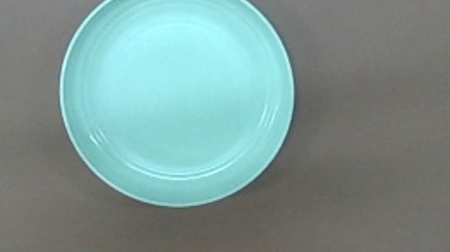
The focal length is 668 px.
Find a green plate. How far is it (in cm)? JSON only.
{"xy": [177, 93], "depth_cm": 58.2}
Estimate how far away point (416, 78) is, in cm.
58.6
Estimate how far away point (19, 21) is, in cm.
57.5
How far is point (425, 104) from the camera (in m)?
0.590
